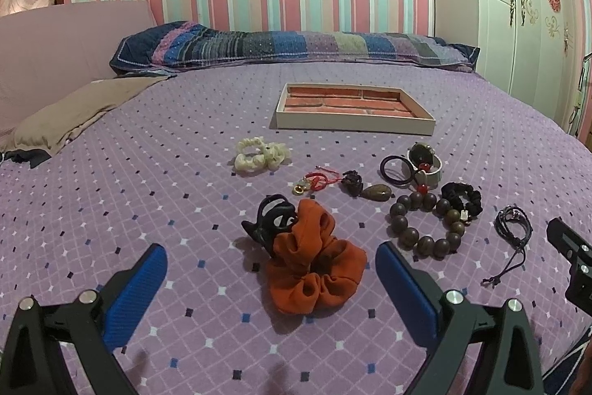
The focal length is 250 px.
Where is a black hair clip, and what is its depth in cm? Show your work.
Position in the image: (265, 228)
Opposite edges: (255, 241), (291, 203)
Span in the image = √((291 - 255)² + (241 - 203)²) = 52 px
True span ≈ 4.6 cm
Depth = focal length · true span / span in the image = 250 · 4.6 / 52 = 22.1 cm
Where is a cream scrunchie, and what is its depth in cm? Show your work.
Position in the image: (272, 154)
Opposite edges: (237, 155), (289, 152)
Span in the image = √((289 - 237)² + (155 - 152)²) = 52 px
True span ≈ 7.5 cm
Depth = focal length · true span / span in the image = 250 · 7.5 / 52 = 36.1 cm
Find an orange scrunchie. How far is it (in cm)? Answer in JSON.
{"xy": [315, 269], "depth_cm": 20.0}
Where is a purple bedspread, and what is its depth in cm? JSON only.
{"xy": [215, 360], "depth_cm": 15.2}
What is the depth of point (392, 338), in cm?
15.4
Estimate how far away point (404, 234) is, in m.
0.225
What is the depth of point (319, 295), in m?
0.175
